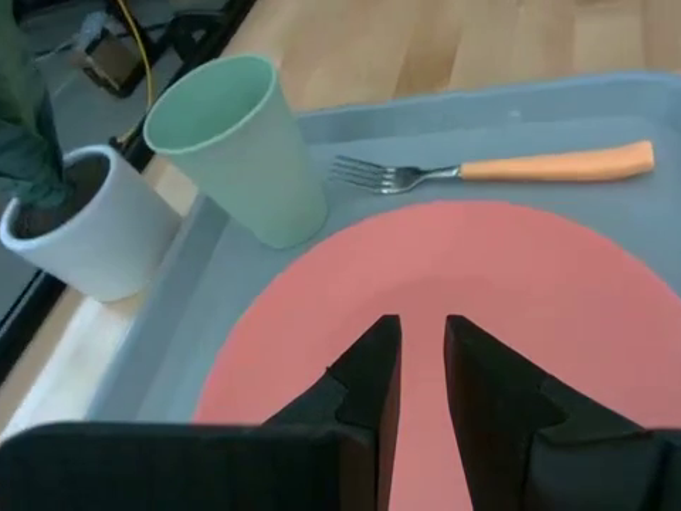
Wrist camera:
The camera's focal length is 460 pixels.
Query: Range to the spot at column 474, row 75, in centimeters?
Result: 37.2 cm
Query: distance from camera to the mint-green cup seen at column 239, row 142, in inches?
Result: 9.7 in
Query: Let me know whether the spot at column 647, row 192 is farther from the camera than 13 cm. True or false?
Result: true
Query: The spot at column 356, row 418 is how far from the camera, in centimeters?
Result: 6.1 cm
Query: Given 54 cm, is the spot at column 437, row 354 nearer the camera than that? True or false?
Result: true
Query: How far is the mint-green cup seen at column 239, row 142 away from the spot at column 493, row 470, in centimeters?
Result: 21.4 cm
